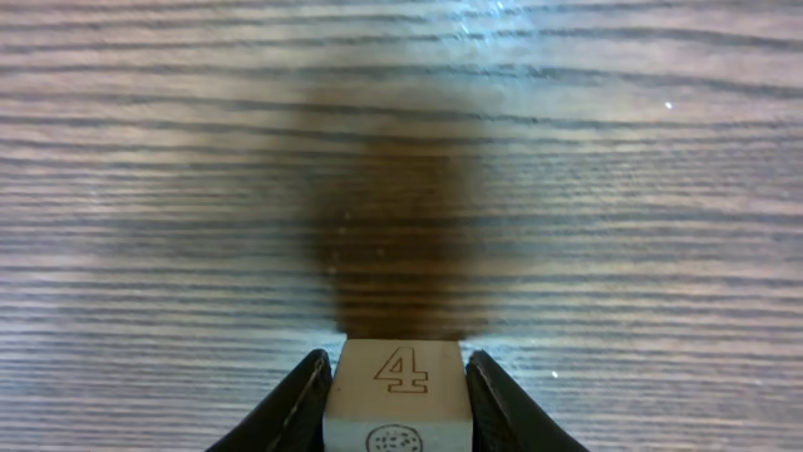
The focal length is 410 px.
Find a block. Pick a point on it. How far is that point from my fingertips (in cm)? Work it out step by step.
Where the fingertips would meet: pixel (397, 374), depth ≈ 9.5 cm
Block: pixel (397, 403), depth ≈ 8.3 cm
Forward = object depth - fingertip depth = 8.3 - 9.5 = -1.2 cm
Right of the fingertips ≈ 0.0 cm
Down from the fingertips ≈ 0.2 cm
Total distance = √(forward² + right² + down²) = √((-1.2)² + 0.0² + 0.2²) = 1.2 cm
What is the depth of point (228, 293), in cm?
10.7
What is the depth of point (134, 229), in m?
0.104
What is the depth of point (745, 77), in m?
0.090
